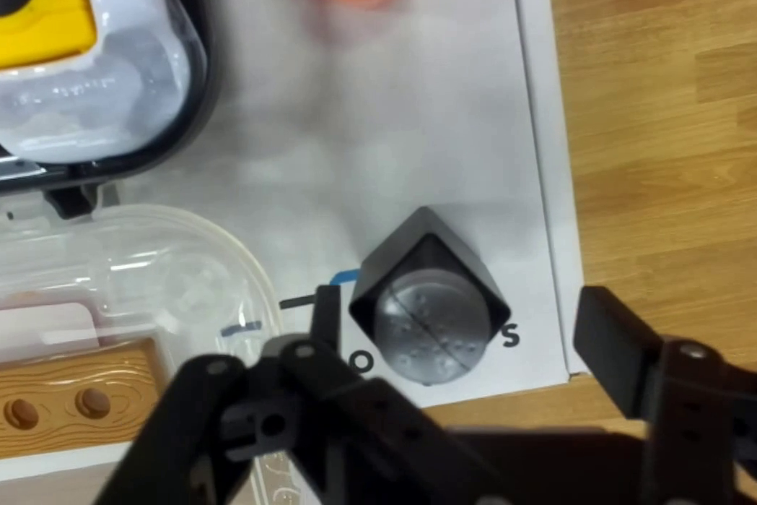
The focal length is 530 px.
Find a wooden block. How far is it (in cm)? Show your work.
Location: (51, 404)
Opposite edges: (24, 361), (39, 453)
Apparent span = √((39 − 24)² + (453 − 361)²) = 93 px
Real span ≈ 3.8 cm
Depth = focal length × real span ÷ apparent span = 530 × 3.8 ÷ 93 = 21.7 cm
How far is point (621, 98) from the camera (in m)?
0.282
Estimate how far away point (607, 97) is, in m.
0.282
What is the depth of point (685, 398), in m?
0.097
